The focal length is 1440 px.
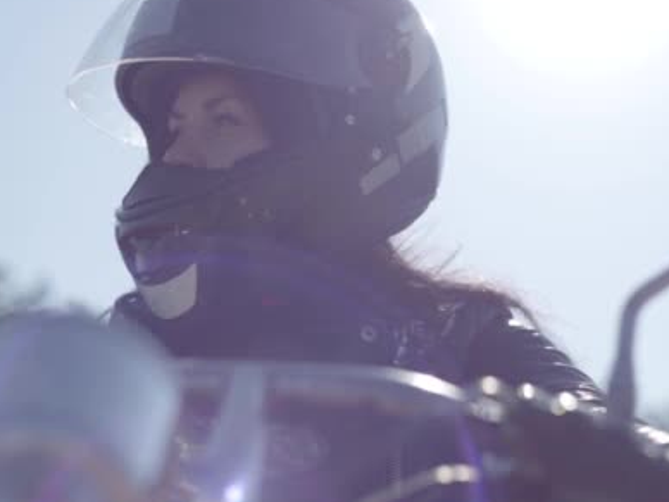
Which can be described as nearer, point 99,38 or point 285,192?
point 285,192

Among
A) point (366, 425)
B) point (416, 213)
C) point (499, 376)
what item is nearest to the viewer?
point (366, 425)

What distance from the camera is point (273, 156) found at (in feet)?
10.2

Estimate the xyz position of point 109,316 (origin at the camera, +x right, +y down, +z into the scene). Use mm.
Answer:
(-478, 139, 3086)

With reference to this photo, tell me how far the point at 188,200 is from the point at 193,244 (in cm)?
9

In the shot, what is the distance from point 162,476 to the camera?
1310mm

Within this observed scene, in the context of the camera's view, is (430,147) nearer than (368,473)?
No

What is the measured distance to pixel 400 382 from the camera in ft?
3.58

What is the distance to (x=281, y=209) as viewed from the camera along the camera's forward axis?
3.04 m

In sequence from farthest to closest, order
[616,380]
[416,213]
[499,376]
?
[416,213] → [499,376] → [616,380]

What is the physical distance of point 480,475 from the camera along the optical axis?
1.12m

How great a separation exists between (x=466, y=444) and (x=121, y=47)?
2.25 m

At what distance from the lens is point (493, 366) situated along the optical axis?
2752mm

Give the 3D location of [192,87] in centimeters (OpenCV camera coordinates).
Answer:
(-33, -37, 331)

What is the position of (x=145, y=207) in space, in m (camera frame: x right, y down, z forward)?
(-0.39, -0.09, 2.96)

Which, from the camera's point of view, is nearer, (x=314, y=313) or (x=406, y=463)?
(x=406, y=463)

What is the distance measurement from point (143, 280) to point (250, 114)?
48 cm

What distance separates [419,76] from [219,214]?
34.4 inches

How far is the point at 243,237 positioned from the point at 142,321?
0.88ft

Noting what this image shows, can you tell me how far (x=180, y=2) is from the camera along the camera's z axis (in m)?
3.35

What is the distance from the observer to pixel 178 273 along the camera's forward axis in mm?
2885

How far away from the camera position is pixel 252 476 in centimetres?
97

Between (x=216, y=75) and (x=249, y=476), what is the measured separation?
2412mm
